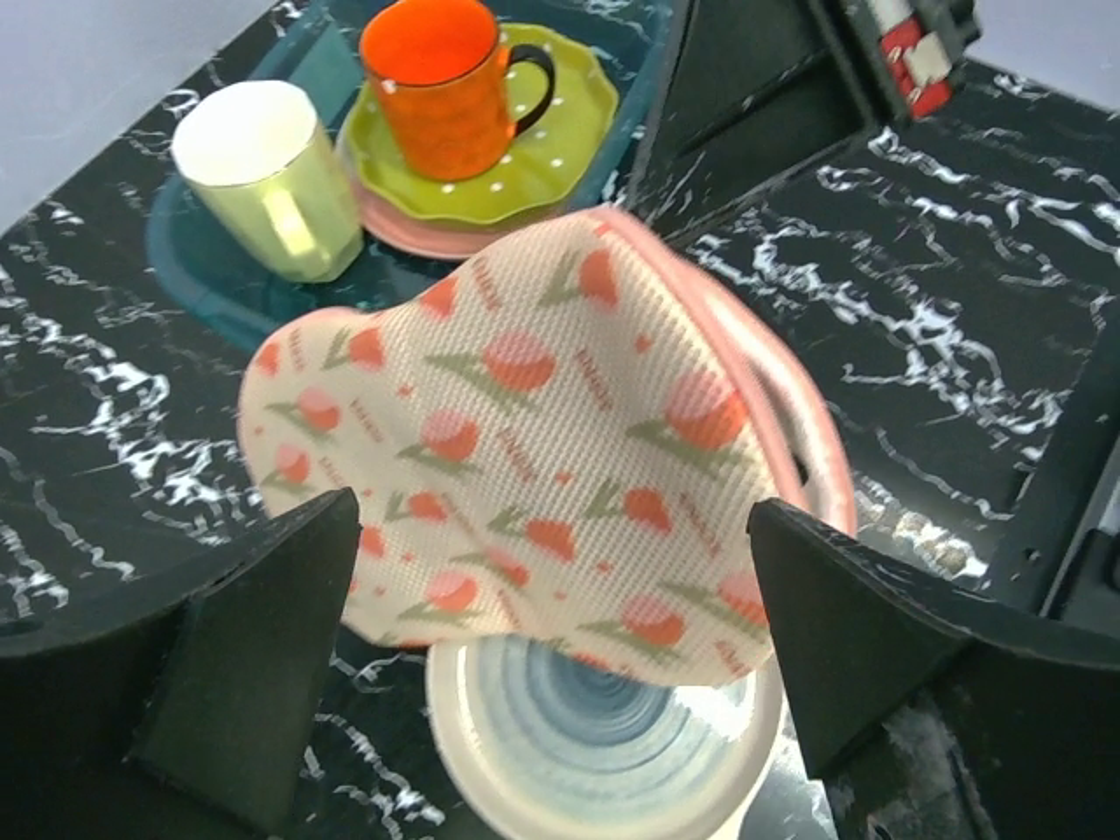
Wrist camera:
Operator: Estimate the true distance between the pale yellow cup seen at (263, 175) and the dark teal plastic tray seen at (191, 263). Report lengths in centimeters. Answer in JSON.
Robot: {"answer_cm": 7.7}
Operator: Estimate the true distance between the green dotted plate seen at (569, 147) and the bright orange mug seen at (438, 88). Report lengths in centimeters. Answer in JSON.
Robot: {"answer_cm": 11.6}
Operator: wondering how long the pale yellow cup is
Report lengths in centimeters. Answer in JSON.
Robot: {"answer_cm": 12.8}
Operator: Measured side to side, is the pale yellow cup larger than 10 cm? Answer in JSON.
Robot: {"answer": false}
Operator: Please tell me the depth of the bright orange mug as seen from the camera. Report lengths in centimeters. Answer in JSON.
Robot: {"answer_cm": 40.5}
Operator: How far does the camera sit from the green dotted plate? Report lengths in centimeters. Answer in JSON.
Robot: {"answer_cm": 49.0}
